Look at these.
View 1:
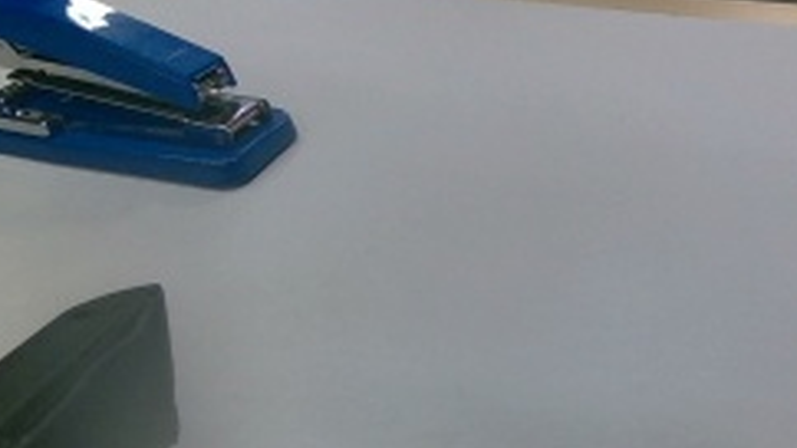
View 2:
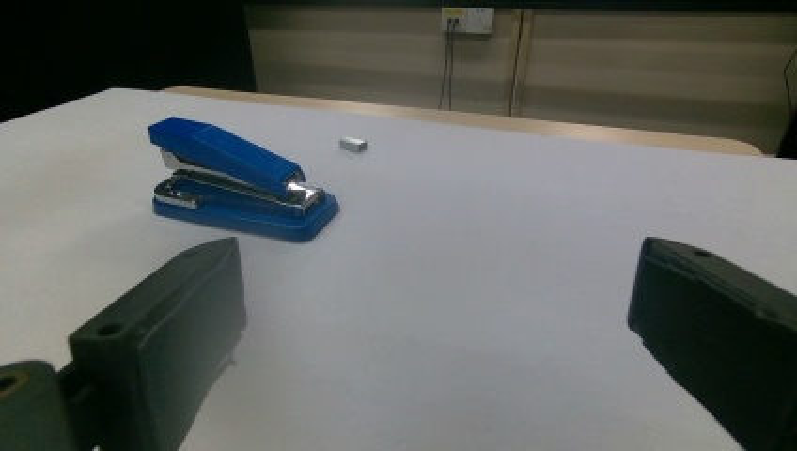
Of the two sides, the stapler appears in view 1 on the left.
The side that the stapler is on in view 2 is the left.
